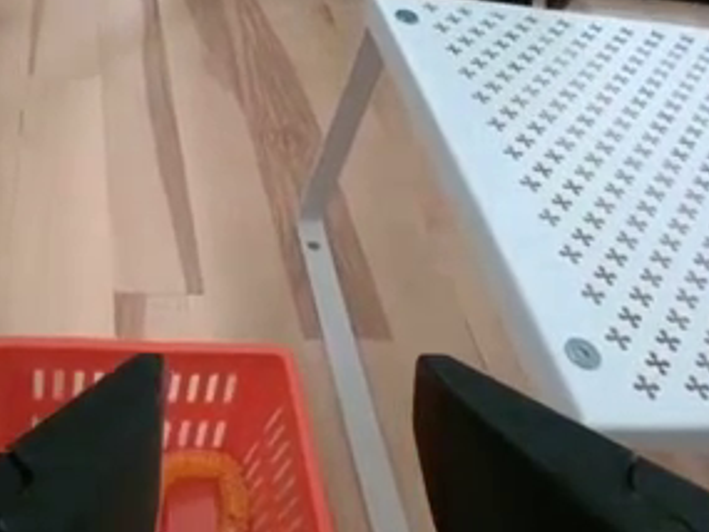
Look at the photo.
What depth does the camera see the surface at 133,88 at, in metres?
Estimated at 0.476 m.
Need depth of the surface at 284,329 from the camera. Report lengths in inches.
About 15.1 in from the camera.
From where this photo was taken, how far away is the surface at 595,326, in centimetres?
23.8 cm.
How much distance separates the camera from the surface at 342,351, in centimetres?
The camera is 38.3 cm from the surface at 342,351.
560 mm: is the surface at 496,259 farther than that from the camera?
no
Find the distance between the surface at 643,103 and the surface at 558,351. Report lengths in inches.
Roughly 6.1 in.
